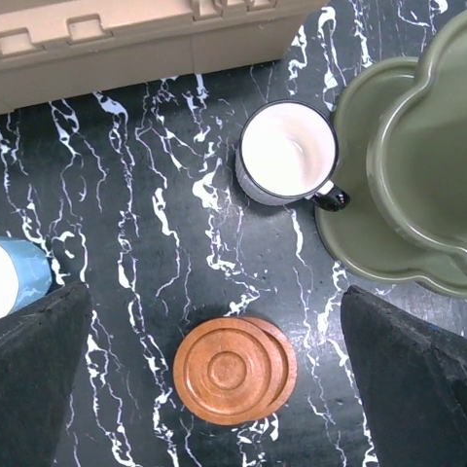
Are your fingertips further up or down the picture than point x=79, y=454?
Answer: The fingertips are further up in the picture.
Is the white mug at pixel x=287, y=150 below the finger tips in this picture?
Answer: No.
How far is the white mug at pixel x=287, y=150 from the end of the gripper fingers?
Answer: From the fingertips, the distance to the white mug at pixel x=287, y=150 comes to 25.0 cm.
